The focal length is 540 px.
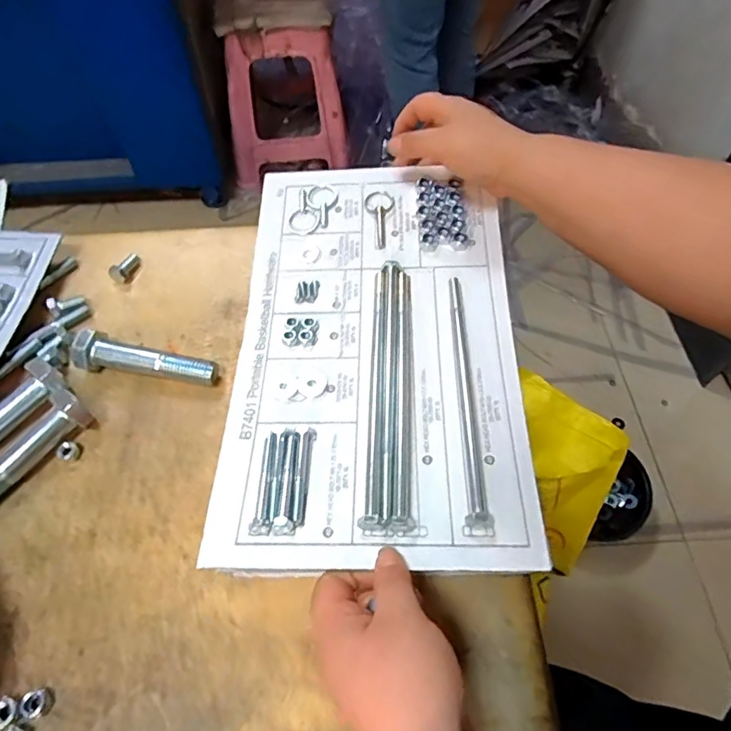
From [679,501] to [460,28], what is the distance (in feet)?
4.69

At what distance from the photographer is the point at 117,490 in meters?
0.44

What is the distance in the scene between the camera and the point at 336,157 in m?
1.73

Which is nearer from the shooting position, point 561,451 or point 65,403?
point 65,403

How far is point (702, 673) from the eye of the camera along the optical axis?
956 millimetres

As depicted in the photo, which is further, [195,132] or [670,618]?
[195,132]

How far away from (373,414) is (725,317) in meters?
0.26

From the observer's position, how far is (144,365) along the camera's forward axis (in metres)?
0.48

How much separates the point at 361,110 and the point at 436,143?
4.880 ft

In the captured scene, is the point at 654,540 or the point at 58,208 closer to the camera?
the point at 654,540

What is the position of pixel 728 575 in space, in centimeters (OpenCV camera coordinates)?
(72.4, 41.8, 107.5)

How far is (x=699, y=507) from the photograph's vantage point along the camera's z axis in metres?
1.15

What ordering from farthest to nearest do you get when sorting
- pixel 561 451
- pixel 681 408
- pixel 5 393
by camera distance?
pixel 681 408
pixel 561 451
pixel 5 393

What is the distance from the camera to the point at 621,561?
1.07 meters

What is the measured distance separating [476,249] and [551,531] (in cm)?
52.9

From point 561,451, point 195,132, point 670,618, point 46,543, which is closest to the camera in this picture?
point 46,543

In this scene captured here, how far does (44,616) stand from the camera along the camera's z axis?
38.8cm

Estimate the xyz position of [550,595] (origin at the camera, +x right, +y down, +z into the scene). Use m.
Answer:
(0.349, 0.434, 1.016)

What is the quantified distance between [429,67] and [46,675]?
1.39 meters

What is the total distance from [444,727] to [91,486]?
0.33 meters

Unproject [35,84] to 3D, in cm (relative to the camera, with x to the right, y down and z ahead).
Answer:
(-82.4, -70.2, 134.7)

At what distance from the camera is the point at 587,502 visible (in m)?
0.79

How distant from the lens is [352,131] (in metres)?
1.83
